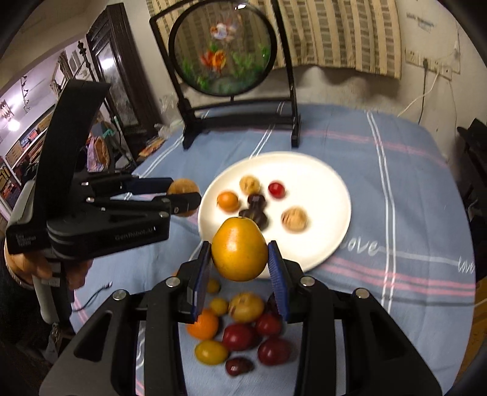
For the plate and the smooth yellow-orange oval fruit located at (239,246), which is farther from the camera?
Of the plate and the smooth yellow-orange oval fruit located at (239,246), the more remote from the camera is the plate.

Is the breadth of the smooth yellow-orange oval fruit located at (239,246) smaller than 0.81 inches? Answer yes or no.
no

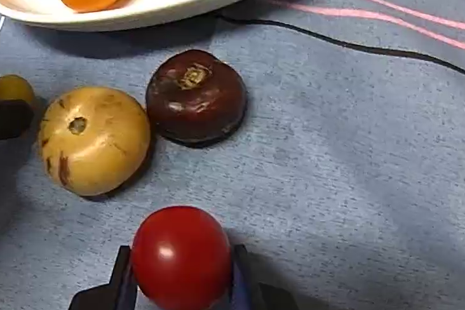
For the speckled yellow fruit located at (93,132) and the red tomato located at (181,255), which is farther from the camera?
Of the speckled yellow fruit located at (93,132) and the red tomato located at (181,255), the more remote from the camera is the speckled yellow fruit.

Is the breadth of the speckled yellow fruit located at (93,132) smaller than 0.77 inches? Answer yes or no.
no

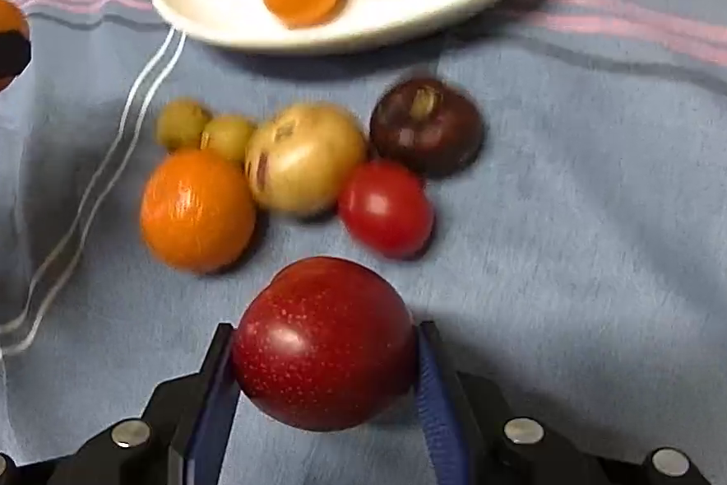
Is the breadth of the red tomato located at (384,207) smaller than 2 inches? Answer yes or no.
yes

